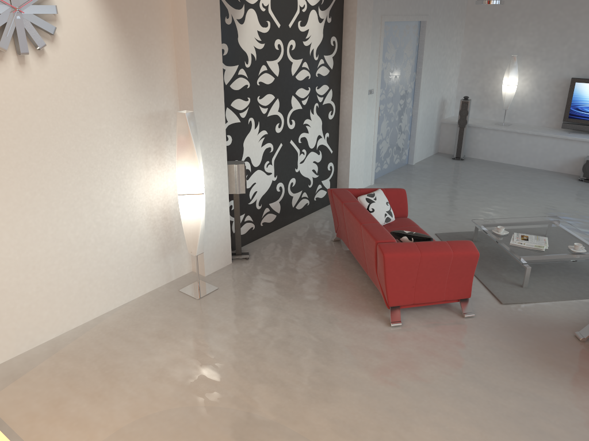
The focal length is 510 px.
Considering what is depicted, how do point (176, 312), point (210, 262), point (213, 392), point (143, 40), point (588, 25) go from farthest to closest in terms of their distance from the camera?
point (588, 25), point (210, 262), point (176, 312), point (143, 40), point (213, 392)

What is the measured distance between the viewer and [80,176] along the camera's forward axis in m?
4.19

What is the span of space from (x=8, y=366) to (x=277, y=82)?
12.8ft

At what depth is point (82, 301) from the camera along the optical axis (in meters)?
4.49

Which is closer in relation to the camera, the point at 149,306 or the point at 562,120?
the point at 149,306

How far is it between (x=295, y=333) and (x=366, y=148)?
4171 millimetres

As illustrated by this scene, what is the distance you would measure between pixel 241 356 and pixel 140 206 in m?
1.71

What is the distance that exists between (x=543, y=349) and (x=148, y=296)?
3.59 metres

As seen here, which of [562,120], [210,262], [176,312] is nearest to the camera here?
[176,312]

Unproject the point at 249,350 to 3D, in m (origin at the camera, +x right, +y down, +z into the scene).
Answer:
(-0.37, 1.07, 4.20)

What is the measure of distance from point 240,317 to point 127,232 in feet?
4.29

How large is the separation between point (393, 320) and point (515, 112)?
22.3 ft

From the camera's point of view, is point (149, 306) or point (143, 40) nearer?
point (143, 40)

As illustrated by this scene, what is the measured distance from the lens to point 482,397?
3698mm

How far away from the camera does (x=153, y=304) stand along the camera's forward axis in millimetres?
4857

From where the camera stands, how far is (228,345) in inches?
168

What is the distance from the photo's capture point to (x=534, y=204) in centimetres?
745

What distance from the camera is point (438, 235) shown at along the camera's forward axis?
20.9 feet

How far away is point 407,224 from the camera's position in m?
5.68

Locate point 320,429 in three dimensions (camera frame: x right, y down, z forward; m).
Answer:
(0.17, 1.40, 3.41)

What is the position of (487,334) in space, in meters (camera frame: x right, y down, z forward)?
(1.67, 0.99, 4.43)

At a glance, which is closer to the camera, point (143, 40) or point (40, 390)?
point (40, 390)

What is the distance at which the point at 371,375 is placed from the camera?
3.92m
